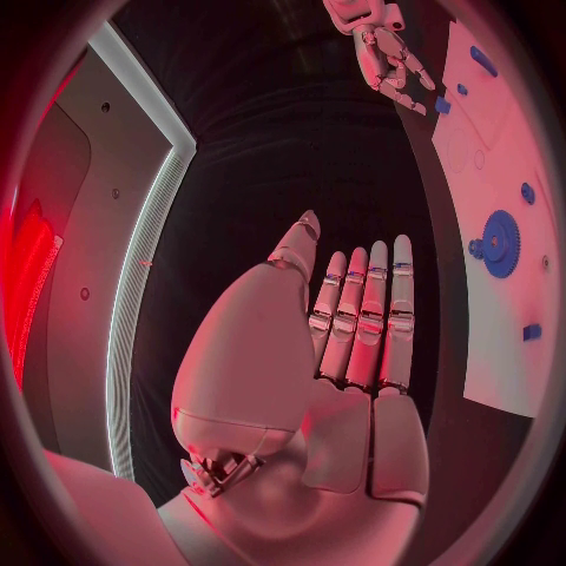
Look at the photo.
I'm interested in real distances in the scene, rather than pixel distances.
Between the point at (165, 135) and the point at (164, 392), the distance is 1.67 m.
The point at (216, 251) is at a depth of 0.82 m.
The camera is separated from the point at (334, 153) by 0.78 m.
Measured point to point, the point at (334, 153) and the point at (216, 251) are 0.79 m apart.
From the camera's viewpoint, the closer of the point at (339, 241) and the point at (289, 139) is the point at (339, 241).
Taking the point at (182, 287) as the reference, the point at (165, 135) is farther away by 0.15 m.
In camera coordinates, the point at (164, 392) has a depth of 0.70 m.
